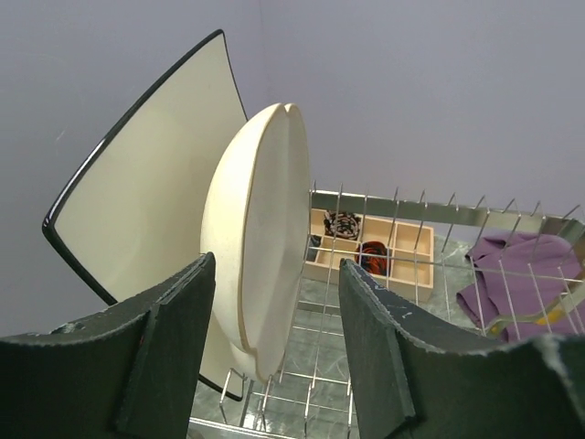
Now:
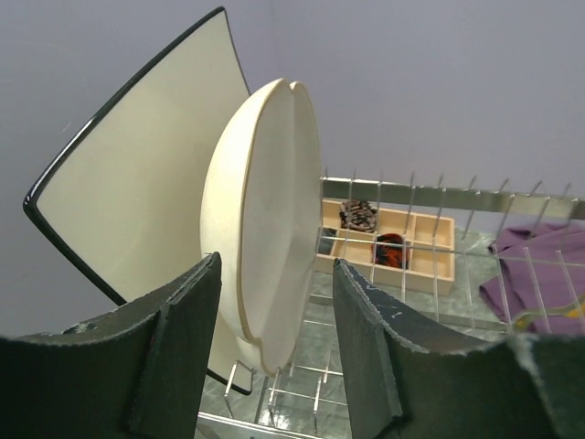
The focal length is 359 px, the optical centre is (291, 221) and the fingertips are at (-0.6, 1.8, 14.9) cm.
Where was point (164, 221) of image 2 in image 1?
[163, 234]
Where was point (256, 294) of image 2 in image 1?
[253, 306]
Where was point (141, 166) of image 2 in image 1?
[145, 182]
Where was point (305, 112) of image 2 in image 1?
[298, 131]
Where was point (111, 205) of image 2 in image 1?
[118, 221]
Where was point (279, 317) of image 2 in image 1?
[269, 327]
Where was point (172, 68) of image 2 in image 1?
[174, 89]
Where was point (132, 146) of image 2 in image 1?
[138, 163]
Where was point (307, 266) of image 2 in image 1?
[296, 275]
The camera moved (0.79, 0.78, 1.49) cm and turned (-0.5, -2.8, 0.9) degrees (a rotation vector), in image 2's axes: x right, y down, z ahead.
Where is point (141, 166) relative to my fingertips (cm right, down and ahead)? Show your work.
Same point in image 1: (145, 182)
Lens distortion: small
Corrected for the turn = (145, 182) rotated by (0.5, 2.8, -0.9) degrees = (164, 182)
Disparity in x = 164 − 141 = 23 px
Pixels from centre = 164 − 291 = -127 px
Depth = (focal length × move right − pixels from centre × move ahead) / disparity = (359 × 0.79 − (-127) × 1.49) / 23 = (283.61 − (-189.23)) / 23 = 472.84 / 23 = 20.6 cm
Right of the camera = (x − centre x) × depth / focal length = (141 − 291) × 20.6 / 359 = -8.6 cm
Down from the camera = (y − centre y) × depth / focal length = (166 − 221) × 20.6 / 359 = -3.2 cm
From the fingertips = (right, down, depth) − fingertips = (-8.6, -3.2, 20.6) − (-0.6, 1.8, 14.9) = (-8.0, -5.0, 5.7) cm
Between the fingers? no
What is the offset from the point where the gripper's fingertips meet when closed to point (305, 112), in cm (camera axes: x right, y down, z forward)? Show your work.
Same point in image 1: (298, 131)
Lens distortion: small
Corrected for the turn = (298, 131) rotated by (0.5, 2.8, -0.9) degrees = (314, 127)
Disparity in y = 127 − 112 = 15 px
Pixels from centre = 127 − 221 = -94 px
Depth = (focal length × move down − pixels from centre × move ahead) / disparity = (359 × 0.78 − (-94) × 1.49) / 15 = (280.02 − (-140.06)) / 15 = 420.08 / 15 = 28.0 cm
Right of the camera = (x − centre x) × depth / focal length = (305 − 291) × 28.0 / 359 = 1.1 cm
Down from the camera = (y − centre y) × depth / focal length = (112 − 221) × 28.0 / 359 = -8.5 cm
From the fingertips = (right, down, depth) − fingertips = (1.1, -8.5, 28.0) − (-0.6, 1.8, 14.9) = (1.7, -10.3, 13.1) cm
Between the fingers? no
